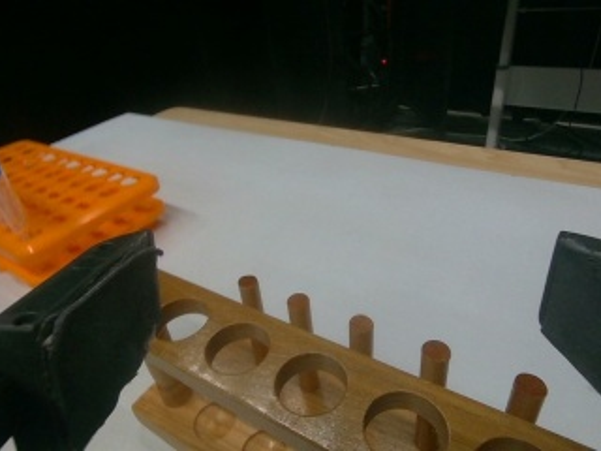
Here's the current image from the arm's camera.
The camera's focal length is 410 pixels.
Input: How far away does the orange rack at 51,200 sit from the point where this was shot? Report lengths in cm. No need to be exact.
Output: Maybe 34 centimeters.
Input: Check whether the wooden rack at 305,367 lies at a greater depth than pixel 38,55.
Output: No.
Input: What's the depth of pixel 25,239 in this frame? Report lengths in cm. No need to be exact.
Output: It's roughly 29 centimeters from the lens.
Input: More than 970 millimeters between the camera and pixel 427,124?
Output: Yes.
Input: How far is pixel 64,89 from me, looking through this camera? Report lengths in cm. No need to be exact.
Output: I'd estimate 118 centimeters.
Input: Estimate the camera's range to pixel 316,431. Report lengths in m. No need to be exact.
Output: Somewhere near 0.11 meters.
